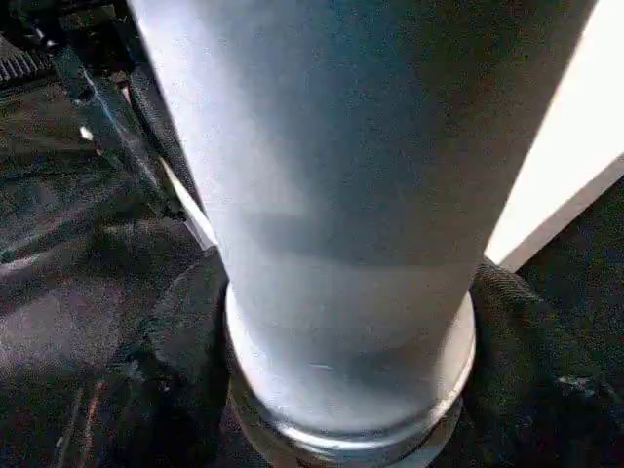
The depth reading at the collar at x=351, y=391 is 7.0 cm.
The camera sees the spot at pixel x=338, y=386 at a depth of 7.0 cm.
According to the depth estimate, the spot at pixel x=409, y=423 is 7.1 cm from the camera.
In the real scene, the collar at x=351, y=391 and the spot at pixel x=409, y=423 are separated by 1.3 cm, point to point.
